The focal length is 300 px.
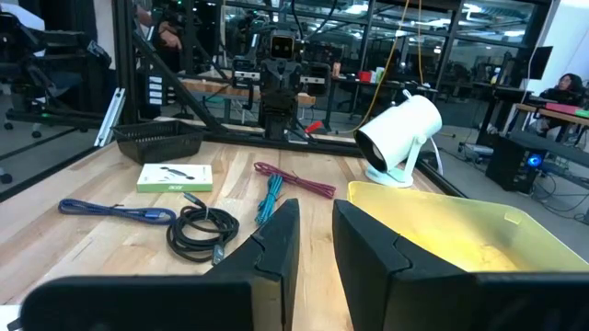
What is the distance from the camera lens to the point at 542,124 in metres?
3.02

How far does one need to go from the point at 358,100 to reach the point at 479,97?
5.735ft

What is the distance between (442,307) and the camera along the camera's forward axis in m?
0.04

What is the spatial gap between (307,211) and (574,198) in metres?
3.48

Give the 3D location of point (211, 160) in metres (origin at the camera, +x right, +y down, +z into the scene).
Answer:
(-0.176, -0.007, 0.641)

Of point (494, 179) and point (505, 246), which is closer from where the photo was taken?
point (505, 246)

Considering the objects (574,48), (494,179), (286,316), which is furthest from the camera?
(574,48)

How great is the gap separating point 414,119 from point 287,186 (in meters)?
0.28

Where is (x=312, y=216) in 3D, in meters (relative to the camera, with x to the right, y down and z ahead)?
(0.030, 0.083, 0.472)

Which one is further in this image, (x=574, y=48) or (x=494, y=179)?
(x=574, y=48)

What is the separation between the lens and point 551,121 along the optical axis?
2.93 m

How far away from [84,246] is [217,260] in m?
0.15

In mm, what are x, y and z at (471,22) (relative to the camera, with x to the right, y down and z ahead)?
(2510, -1988, 4153)

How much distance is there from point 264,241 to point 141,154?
54.7 centimetres

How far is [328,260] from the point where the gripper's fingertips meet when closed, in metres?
0.29

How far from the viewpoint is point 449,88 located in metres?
4.26

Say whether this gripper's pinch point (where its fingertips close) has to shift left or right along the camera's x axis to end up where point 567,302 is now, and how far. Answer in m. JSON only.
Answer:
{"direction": "right", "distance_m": 0.022}

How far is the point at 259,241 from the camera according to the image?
72mm

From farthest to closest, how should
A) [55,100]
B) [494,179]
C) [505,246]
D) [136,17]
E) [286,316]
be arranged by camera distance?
[494,179] > [55,100] > [136,17] > [505,246] > [286,316]

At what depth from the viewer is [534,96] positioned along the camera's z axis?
124.08 inches

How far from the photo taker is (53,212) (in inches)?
15.56

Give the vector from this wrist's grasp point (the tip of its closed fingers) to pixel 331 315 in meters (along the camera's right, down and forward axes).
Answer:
(0.027, 0.132, 0.184)

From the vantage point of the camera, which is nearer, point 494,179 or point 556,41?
point 494,179

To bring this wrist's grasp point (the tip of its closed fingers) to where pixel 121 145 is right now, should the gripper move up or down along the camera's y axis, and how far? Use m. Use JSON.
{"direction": "up", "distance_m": 0.053}

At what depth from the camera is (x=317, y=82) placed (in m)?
0.59

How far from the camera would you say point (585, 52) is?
12.672 ft

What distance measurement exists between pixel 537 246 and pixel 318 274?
290 mm
